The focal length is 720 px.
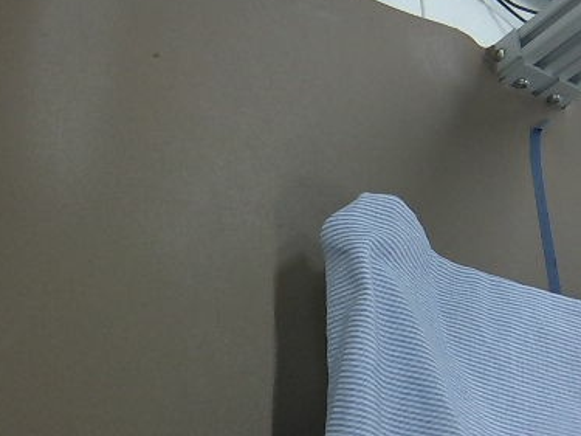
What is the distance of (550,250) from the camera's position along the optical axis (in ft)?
1.586

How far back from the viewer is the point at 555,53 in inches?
20.08

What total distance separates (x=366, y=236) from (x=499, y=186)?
16.5 cm

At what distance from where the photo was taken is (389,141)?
17.65 inches

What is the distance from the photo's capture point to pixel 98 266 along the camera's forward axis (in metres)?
0.312

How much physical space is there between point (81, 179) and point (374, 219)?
145mm

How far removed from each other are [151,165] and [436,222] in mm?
180

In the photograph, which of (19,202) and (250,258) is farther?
(250,258)

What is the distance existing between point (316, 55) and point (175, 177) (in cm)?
14.2

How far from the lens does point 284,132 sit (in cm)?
40.6

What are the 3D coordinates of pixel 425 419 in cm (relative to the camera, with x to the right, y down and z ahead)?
(6.2, 9.3, 34.1)

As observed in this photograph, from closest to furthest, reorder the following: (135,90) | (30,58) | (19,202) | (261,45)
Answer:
(19,202) < (30,58) < (135,90) < (261,45)

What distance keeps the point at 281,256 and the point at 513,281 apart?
0.163 metres

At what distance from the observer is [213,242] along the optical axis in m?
0.350

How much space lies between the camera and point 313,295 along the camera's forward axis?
0.368 metres

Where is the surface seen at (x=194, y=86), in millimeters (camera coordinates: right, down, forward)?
(-52, -71, 386)

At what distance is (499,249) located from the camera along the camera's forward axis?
458 mm

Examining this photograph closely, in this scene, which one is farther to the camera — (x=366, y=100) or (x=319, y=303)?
(x=366, y=100)

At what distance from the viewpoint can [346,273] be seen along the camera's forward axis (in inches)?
13.83

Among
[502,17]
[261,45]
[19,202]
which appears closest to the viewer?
[19,202]

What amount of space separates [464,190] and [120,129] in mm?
225

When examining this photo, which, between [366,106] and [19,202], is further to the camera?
[366,106]

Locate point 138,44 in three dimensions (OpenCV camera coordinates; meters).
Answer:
(-0.080, -0.092, 0.378)
